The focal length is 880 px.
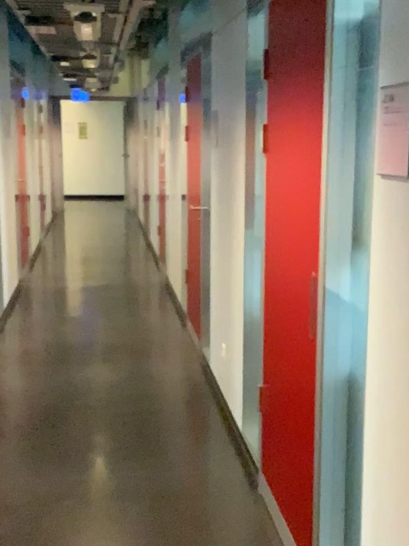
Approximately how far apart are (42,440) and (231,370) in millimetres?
1036

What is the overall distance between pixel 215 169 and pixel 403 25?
2911 millimetres

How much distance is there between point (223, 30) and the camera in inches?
176

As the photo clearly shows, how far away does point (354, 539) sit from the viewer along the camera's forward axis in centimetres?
244

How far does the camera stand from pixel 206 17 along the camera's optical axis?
482 centimetres

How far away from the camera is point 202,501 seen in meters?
3.81

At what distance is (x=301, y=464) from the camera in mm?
3149

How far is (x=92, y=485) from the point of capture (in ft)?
13.0

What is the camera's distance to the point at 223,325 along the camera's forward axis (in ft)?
15.4

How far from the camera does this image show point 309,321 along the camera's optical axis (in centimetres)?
307

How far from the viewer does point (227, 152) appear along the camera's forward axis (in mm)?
4517

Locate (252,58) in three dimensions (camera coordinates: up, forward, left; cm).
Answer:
(96, 393, -21)

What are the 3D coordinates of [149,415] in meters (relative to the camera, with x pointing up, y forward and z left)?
(-0.80, 4.94, 0.31)

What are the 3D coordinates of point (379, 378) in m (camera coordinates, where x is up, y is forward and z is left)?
(-0.26, 2.19, -0.44)
